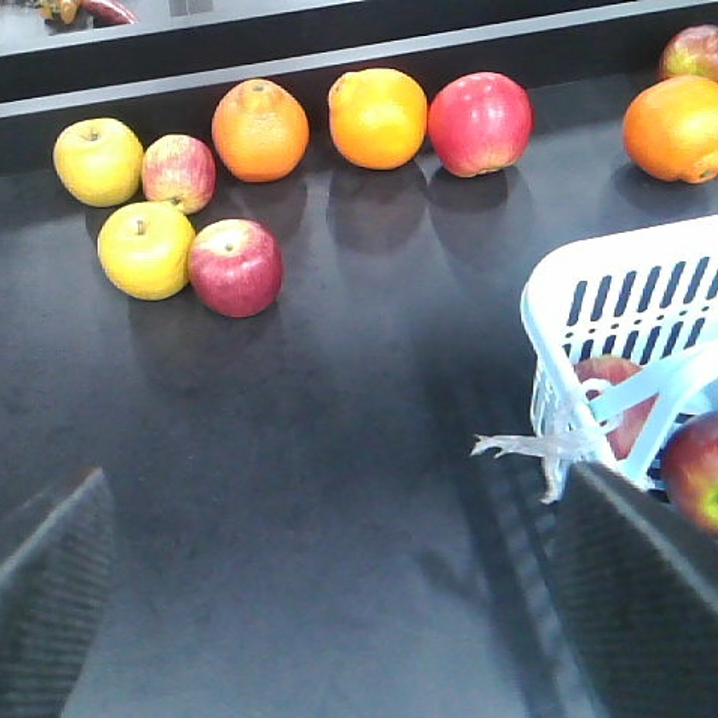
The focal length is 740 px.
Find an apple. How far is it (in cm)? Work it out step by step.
Pixel: (482, 113)
Opposite edges: (431, 139), (531, 106)
Apparent size = sqrt((531 - 431)^2 + (139 - 106)^2) = 105 px
Physical size ≈ 9.2 cm
Distance = focal length * physical size / apparent size = 740 * 9.2 / 105 = 64.8 cm
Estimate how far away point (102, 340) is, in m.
0.625
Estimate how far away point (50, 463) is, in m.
0.555
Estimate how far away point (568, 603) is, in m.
0.116
